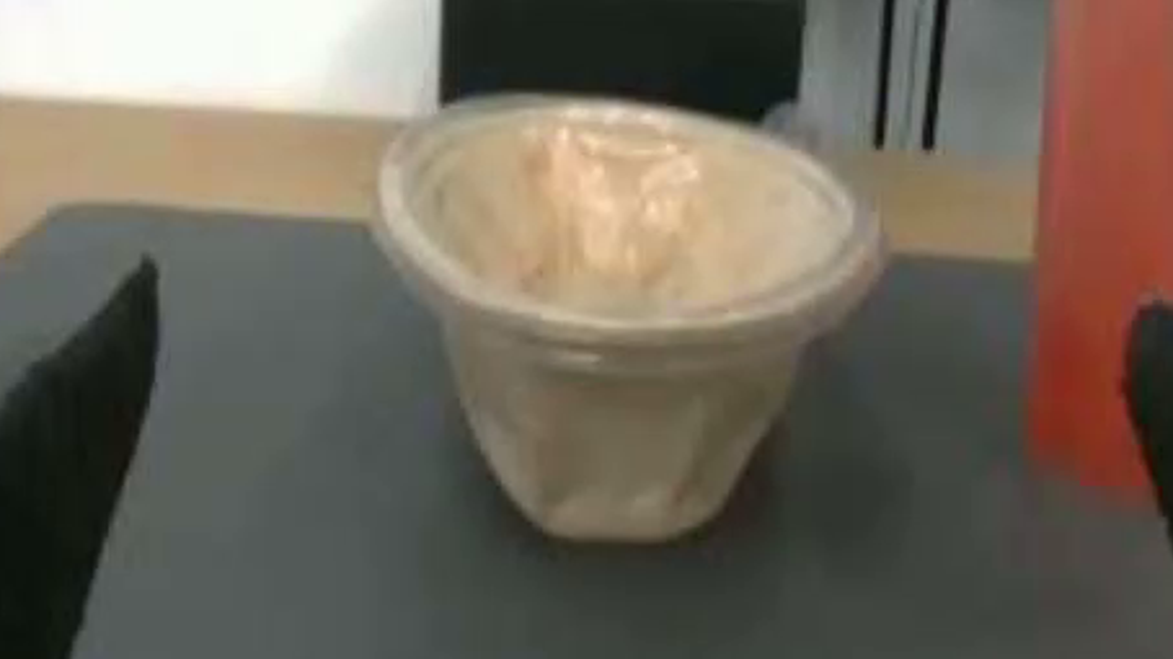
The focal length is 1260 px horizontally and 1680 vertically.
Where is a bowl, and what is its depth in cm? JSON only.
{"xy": [623, 267], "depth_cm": 44.7}
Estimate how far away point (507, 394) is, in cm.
32.7
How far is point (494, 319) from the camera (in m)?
0.300
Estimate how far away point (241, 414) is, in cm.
41.7
